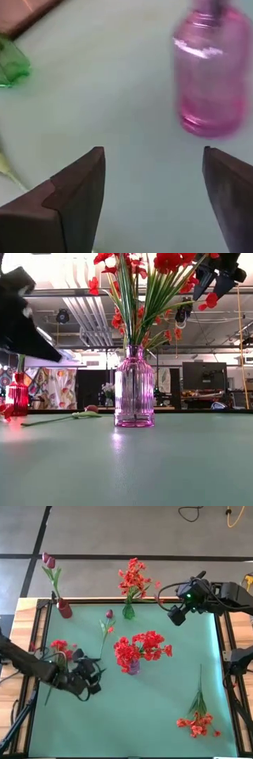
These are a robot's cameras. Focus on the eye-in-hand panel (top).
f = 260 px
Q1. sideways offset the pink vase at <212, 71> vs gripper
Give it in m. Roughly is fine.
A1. 0.05 metres right.

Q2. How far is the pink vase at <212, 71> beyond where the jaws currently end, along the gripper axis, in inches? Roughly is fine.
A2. About 4 inches.

